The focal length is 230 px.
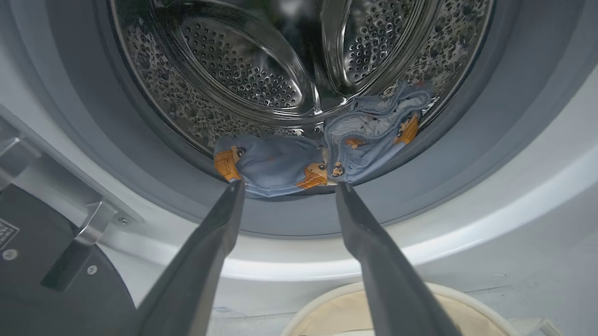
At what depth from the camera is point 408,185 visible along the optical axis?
0.823 ft

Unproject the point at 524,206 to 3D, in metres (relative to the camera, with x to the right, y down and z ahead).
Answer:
(0.209, 0.040, 0.204)

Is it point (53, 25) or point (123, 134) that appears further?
point (123, 134)

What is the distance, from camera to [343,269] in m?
0.312

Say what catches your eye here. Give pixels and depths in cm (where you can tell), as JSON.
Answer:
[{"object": "shiny drum", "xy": [234, 70]}, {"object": "metal hinge", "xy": [95, 221], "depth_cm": 19.3}, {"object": "washing machine door", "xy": [28, 298]}]

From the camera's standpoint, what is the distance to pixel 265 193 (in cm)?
28.4

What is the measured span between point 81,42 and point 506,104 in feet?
0.941

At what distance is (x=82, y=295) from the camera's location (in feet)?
0.574

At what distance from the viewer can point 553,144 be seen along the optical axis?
15.4 cm

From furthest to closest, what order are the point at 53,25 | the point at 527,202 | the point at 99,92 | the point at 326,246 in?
the point at 326,246
the point at 527,202
the point at 99,92
the point at 53,25

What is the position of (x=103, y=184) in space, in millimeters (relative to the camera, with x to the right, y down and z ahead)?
(-166, 18, 190)

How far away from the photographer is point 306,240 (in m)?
0.274

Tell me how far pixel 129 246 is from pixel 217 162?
0.134 m

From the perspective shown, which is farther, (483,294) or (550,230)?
(483,294)

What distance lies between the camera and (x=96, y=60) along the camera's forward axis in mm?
144

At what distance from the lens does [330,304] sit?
32.4cm

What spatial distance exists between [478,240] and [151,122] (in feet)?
1.140

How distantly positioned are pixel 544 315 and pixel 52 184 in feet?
2.395
